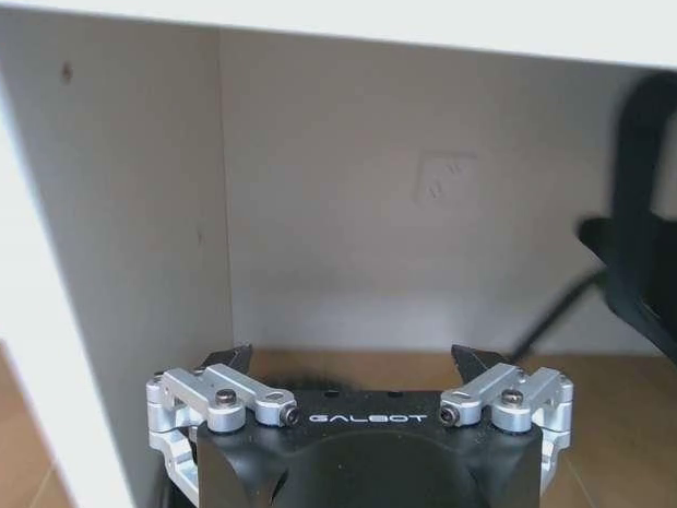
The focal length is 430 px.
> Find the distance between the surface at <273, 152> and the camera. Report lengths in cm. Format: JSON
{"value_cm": 62.3}
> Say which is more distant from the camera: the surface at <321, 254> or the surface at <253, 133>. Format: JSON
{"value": "surface at <321, 254>"}
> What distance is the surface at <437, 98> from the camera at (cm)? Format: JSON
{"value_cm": 61.4}
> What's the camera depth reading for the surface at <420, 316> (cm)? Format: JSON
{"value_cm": 77.6}
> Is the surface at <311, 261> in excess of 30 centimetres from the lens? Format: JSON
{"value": true}
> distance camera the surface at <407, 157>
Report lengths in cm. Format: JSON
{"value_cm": 64.4}
